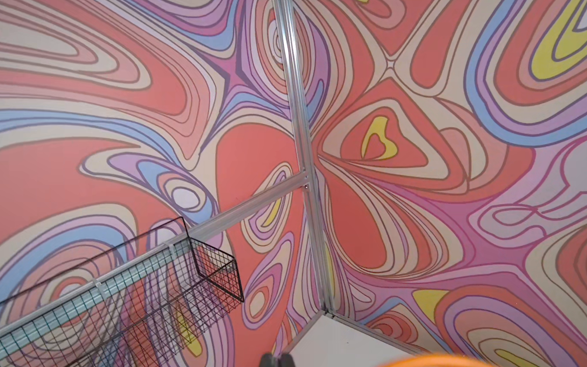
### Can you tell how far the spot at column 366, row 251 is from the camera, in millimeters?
~835 mm

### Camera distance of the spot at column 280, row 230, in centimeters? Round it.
~83 cm

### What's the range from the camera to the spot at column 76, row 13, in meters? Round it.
~0.46 m

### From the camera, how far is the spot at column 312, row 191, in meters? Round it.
~0.88 m

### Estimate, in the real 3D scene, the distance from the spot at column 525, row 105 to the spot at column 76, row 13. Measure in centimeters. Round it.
~75 cm

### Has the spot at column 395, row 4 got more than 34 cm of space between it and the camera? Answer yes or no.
Yes

